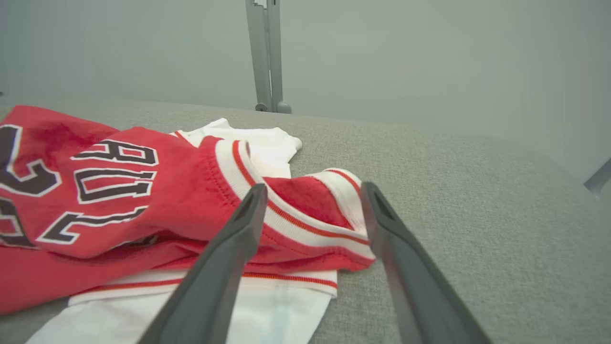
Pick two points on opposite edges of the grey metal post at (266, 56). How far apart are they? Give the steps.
True size ≈ 7.4 cm
Opposite edges: (251, 58), (281, 55)
Apparent size = √((281 − 251)² + (58 − 55)²) = 30 px
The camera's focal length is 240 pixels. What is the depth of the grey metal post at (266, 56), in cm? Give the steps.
Distance = focal length × true size / apparent size = 240 × 7.4 / 30 = 59.2 cm
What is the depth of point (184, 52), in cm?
56.9
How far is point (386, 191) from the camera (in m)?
0.221
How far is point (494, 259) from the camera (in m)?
0.176
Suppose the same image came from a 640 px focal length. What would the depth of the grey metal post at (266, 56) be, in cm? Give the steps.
Distance = focal length × true size / apparent size = 640 × 7.4 / 30 = 157.9 cm
